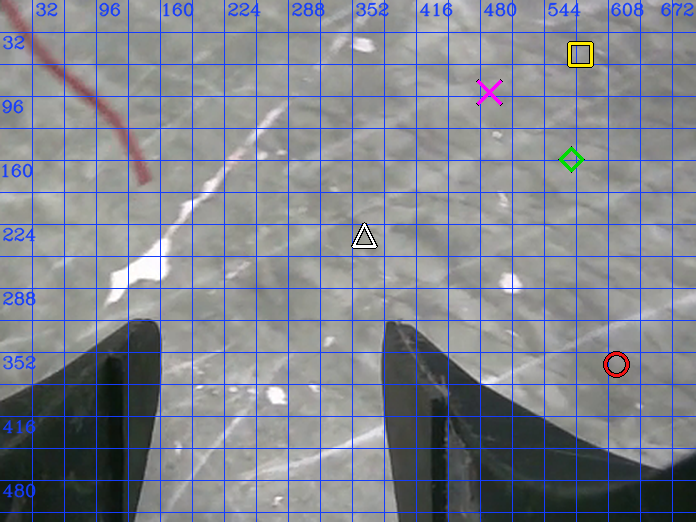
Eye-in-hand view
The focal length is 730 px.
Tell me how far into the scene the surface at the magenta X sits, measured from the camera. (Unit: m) 0.269 m
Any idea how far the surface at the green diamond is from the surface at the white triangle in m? 0.078 m
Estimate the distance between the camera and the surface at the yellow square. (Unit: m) 0.262 m
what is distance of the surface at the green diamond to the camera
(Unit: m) 0.255 m
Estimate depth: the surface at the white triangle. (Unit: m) 0.274 m
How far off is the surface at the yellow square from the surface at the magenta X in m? 0.033 m
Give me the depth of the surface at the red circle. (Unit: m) 0.238 m
